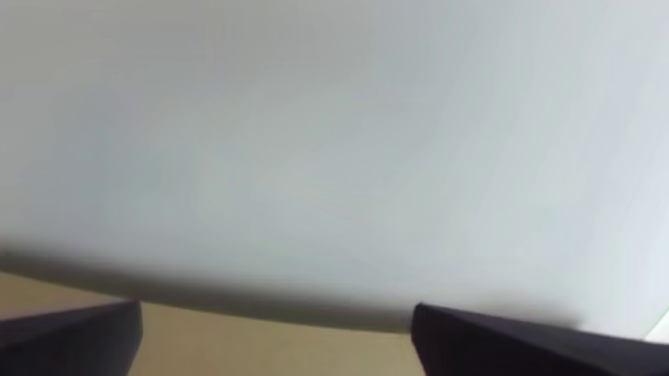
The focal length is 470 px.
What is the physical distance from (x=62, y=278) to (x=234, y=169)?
35.0cm

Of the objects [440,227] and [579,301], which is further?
[579,301]

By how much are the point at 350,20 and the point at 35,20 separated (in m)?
0.37

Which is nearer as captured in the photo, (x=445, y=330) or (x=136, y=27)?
(x=445, y=330)

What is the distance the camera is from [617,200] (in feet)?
2.40

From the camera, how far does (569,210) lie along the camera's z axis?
0.72 m

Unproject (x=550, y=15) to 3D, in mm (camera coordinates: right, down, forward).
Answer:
(287, -222, 531)

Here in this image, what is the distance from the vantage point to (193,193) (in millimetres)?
595

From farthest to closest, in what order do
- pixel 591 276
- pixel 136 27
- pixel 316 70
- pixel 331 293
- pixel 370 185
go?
pixel 591 276 → pixel 331 293 → pixel 370 185 → pixel 316 70 → pixel 136 27

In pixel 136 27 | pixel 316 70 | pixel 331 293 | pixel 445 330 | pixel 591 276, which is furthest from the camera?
pixel 591 276

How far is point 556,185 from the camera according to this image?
686 mm

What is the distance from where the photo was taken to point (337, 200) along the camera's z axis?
2.091ft

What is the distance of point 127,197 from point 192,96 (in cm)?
17.4

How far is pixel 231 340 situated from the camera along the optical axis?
53.6cm

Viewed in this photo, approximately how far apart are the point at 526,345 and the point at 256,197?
56.2 cm

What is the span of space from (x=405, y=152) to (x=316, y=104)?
139 millimetres

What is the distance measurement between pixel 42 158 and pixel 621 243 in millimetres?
1008

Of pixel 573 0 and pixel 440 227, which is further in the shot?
pixel 440 227

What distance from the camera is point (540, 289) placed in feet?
2.70

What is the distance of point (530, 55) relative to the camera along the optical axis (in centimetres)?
55.9

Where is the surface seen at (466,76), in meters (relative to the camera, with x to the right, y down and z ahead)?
(0.169, -0.141, 0.564)

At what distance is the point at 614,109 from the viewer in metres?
0.63

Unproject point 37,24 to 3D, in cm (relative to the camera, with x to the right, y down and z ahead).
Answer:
(-34.3, -19.7, 44.1)
